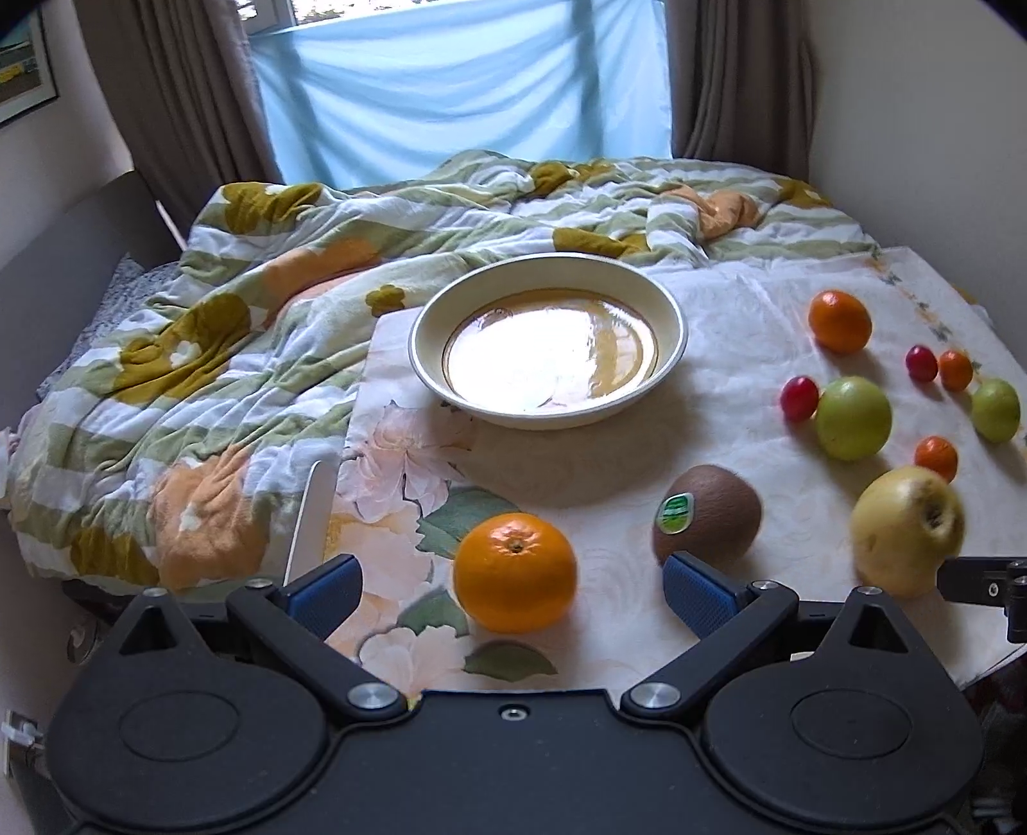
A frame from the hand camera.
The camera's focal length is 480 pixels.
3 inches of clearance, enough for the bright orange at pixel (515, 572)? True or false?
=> True
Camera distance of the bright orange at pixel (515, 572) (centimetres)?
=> Roughly 19.7 centimetres
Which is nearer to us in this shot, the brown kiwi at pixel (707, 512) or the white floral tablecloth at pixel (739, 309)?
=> The brown kiwi
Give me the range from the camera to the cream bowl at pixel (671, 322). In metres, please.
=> Roughly 0.320 metres
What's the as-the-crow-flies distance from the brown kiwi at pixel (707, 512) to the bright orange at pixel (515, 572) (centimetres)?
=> Roughly 9.2 centimetres
